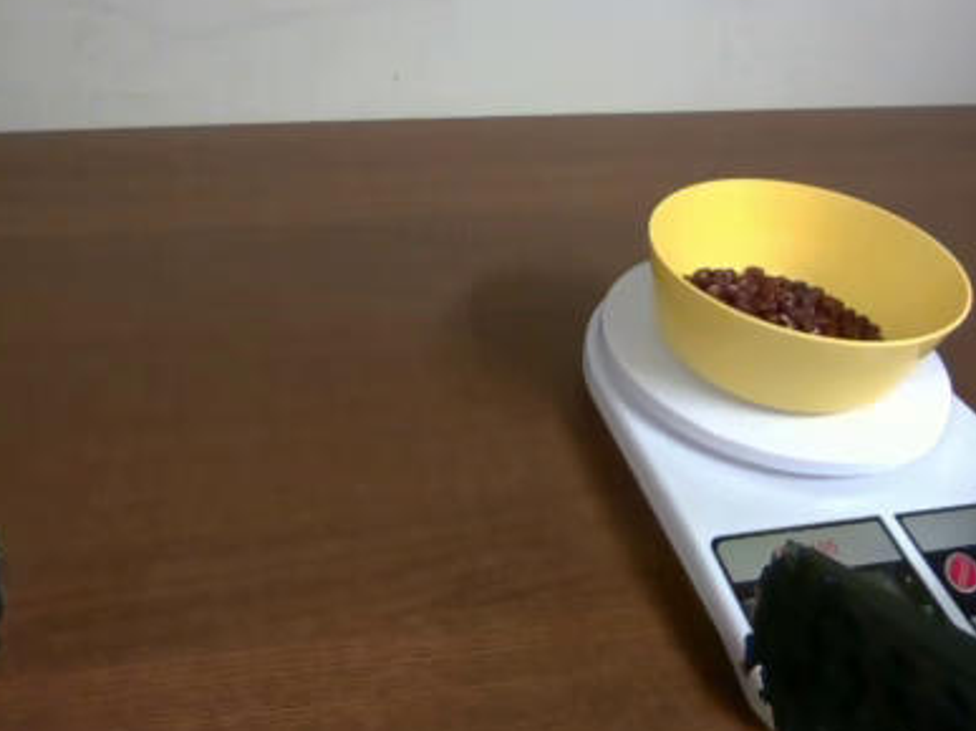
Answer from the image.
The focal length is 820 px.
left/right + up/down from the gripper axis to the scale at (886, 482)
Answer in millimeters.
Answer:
185 right, then 125 down
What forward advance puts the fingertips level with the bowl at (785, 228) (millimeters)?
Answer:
276
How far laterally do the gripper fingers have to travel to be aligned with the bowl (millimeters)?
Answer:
179 right
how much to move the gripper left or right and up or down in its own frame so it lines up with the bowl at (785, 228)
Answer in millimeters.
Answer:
179 right, then 64 down
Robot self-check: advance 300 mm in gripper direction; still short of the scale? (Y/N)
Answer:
N
